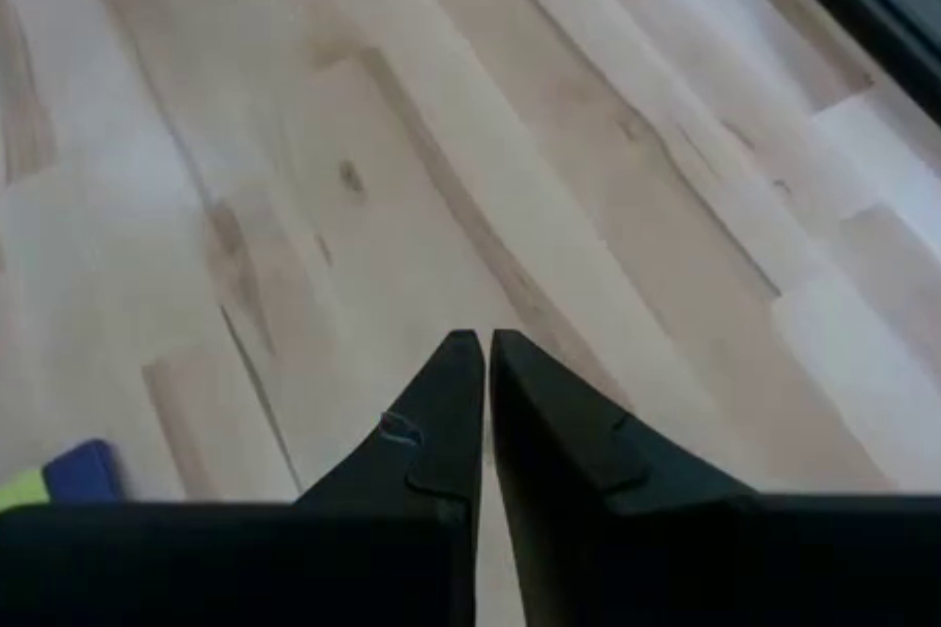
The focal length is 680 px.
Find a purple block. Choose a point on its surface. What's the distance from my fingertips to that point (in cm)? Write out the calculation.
Where the fingertips would meet: pixel (497, 365), depth ~ 10.9 cm
Purple block: pixel (79, 472), depth ~ 27.9 cm
Ahead = object depth - fingertip depth = 27.9 - 10.9 = 17.0 cm
Right of the fingertips ~ -15.8 cm
Down from the fingertips ~ 7.4 cm
Total distance = sqrt(ahead**2 + right**2 + down**2) = sqrt(17.0**2 + (-15.8)**2 + 7.4**2) = 24.4 cm
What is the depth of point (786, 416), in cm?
29.0
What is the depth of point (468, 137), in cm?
34.9
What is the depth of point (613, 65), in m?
0.36
